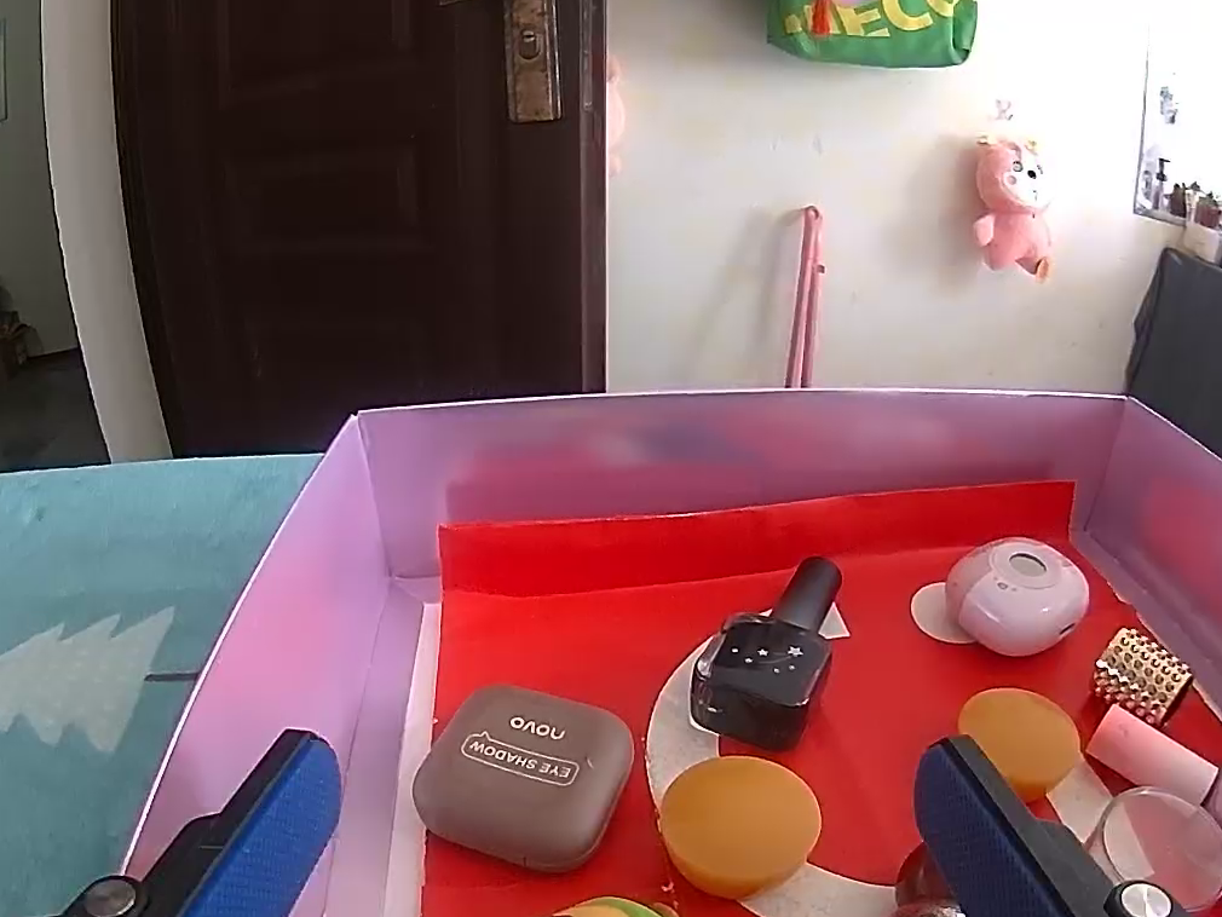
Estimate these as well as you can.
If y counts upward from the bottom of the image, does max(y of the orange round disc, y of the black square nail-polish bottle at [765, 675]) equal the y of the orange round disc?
no
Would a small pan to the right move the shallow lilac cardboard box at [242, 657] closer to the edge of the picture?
yes
